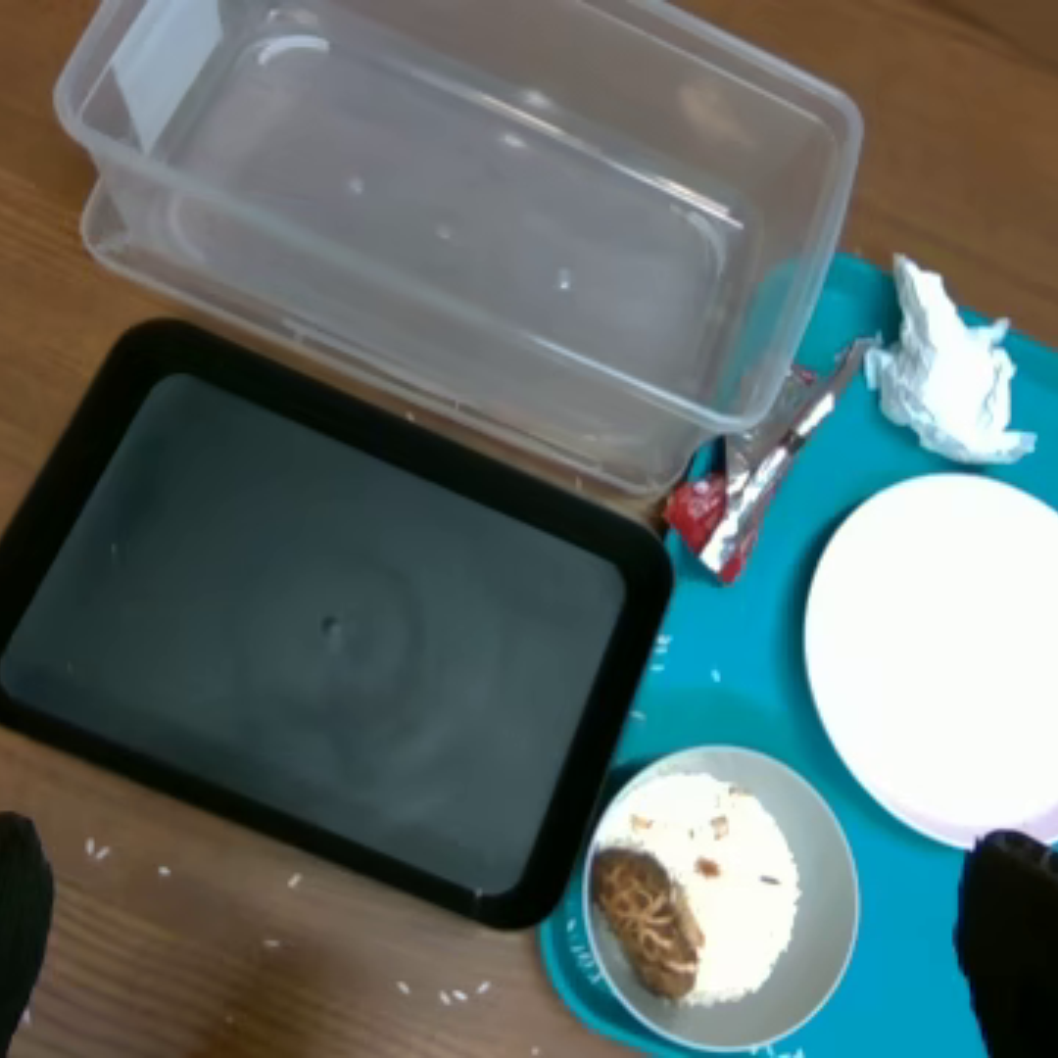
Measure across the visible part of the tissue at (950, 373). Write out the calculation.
Real size ≈ 6.3 cm
Edges: (914, 429), (982, 326)
Apparent size = √((982 − 914)² + (429 − 326)²) = 123 px
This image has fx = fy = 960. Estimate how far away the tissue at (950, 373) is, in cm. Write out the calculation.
Distance = focal length × real size ÷ apparent size = 960 × 6.3 ÷ 123 = 49.2 cm
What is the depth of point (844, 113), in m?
0.429
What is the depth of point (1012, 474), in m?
0.521
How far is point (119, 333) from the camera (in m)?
0.446
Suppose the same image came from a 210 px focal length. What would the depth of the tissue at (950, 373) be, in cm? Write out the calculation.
Distance = focal length × real size ÷ apparent size = 210 × 6.3 ÷ 123 = 10.8 cm
